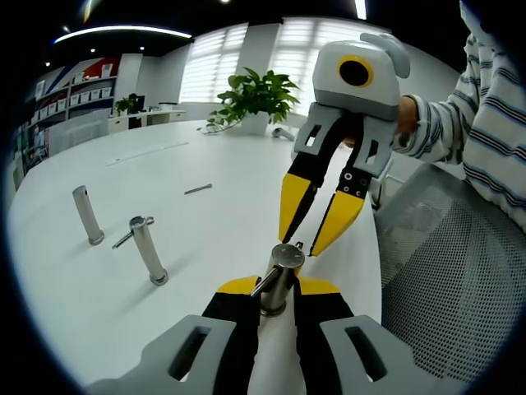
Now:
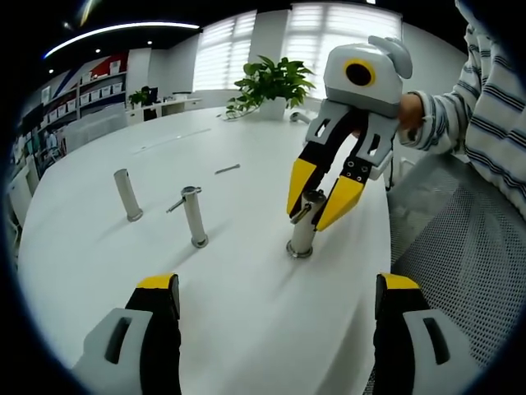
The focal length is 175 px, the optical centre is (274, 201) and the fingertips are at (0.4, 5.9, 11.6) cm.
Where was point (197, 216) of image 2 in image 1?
[151, 250]
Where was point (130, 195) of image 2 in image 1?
[89, 215]
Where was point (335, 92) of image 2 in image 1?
[327, 95]
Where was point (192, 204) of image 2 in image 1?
[144, 237]
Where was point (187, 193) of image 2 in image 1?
[135, 226]
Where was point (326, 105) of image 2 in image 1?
[316, 110]
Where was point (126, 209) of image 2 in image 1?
[87, 231]
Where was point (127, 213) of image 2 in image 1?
[88, 235]
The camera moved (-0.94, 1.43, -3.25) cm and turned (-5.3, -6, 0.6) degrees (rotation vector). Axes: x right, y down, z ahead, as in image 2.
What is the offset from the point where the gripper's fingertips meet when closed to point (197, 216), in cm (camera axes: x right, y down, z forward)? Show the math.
Same point in image 1: (151, 250)
Lens distortion: too large to triangulate
Depth: about 14.5 cm
Right of the camera: about -6.9 cm
Down from the camera: about 1.3 cm
From the fingertips = (right, down, depth) - fingertips = (-6.9, 1.3, 14.5) - (0.4, 5.9, 11.6) = (-7.3, -4.6, 2.9) cm
Between the fingers? no
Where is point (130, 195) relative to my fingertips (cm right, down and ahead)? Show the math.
Same point in image 1: (89, 215)
Lens distortion: too large to triangulate
Depth: about 15.8 cm
Right of the camera: about -17.5 cm
Down from the camera: about -0.7 cm
From the fingertips = (right, down, depth) - fingertips = (-17.5, -0.7, 15.8) - (0.4, 5.9, 11.6) = (-17.9, -6.6, 4.2) cm
Between the fingers? no
